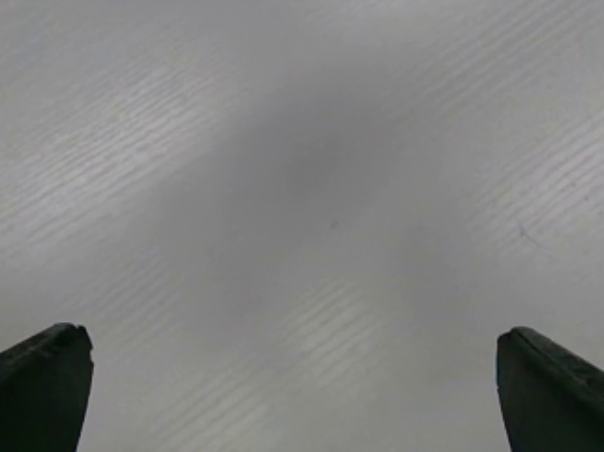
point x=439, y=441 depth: 324 millimeters
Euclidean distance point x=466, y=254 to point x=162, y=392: 142 millimeters
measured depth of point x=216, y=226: 304 millimeters
